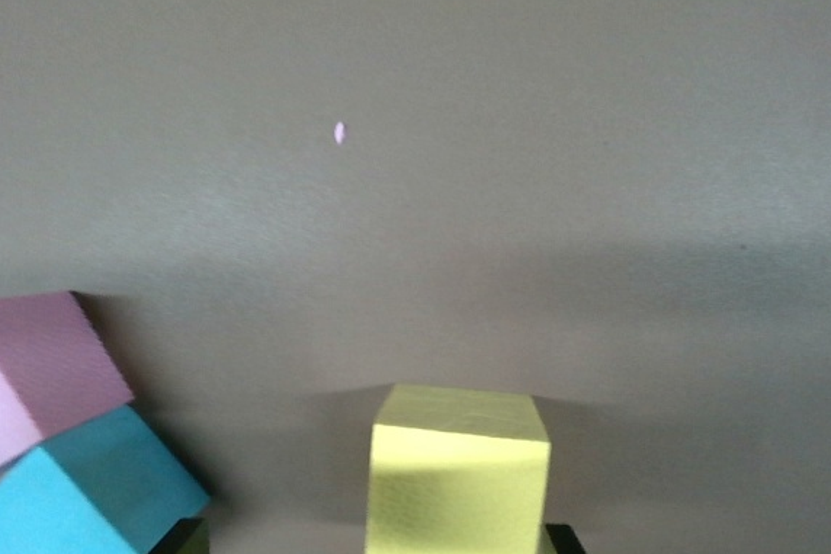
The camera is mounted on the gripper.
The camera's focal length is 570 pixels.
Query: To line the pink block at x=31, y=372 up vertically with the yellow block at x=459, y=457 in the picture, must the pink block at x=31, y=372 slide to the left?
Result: no
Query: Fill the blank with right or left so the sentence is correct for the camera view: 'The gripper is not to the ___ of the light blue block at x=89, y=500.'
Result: left
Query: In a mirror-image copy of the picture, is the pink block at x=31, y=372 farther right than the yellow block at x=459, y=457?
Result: yes
